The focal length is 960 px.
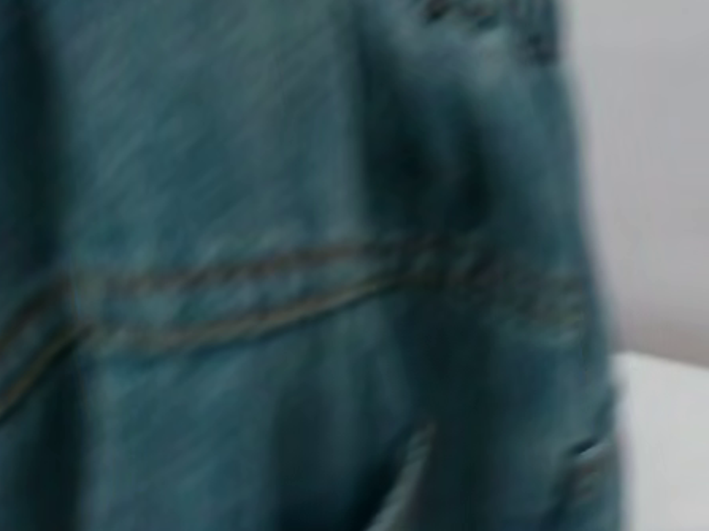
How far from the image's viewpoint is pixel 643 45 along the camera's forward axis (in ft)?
1.296

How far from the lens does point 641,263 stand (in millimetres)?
460

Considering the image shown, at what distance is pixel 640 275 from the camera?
463 millimetres

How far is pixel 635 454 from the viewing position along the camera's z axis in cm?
38.5

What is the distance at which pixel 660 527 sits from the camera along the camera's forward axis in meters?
0.345

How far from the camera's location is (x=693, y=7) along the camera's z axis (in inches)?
14.63

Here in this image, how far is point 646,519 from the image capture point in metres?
0.352

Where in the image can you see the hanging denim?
[219,313]

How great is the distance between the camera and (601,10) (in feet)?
1.315
